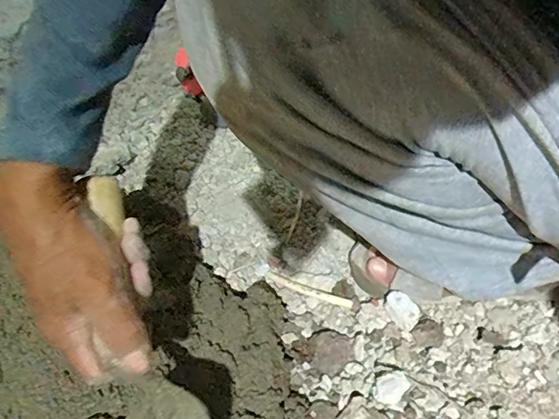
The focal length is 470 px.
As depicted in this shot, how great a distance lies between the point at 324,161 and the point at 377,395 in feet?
0.803

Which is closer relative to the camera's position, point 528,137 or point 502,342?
point 528,137

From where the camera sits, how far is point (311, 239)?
57.9 cm

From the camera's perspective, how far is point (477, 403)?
408mm

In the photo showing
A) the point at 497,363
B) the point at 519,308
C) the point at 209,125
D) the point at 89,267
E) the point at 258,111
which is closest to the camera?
the point at 258,111

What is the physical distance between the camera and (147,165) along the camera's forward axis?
0.693 m

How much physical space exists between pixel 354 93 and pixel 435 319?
0.341m

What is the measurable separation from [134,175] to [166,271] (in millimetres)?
247

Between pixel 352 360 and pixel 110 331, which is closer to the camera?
pixel 110 331

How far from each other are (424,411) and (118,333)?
0.276 m

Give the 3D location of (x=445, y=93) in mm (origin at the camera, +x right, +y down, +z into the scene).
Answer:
(82, -58, 232)

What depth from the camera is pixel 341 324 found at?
1.579ft

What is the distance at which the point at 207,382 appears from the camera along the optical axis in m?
0.414

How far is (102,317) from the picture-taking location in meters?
0.290

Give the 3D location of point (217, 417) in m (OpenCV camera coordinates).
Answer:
(-0.052, 0.173, 0.389)

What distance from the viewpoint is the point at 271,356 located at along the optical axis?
434mm

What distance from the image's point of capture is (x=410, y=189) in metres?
0.290

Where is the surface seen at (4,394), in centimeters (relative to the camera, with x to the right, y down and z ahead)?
(-23.9, 16.1, 40.7)

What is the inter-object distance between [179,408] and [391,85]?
25.0 cm

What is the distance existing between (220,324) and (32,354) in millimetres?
175

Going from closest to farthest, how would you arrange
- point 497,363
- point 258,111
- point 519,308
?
point 258,111 → point 497,363 → point 519,308

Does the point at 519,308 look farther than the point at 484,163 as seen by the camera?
Yes

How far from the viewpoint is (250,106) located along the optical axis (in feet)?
0.807
